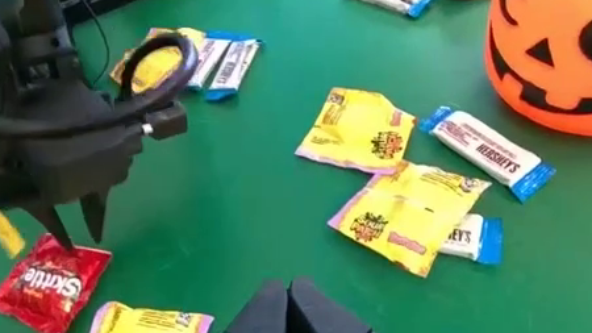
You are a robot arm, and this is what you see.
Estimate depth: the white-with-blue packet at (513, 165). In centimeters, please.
about 29.6 centimeters
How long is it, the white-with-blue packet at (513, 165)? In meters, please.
about 0.093 meters
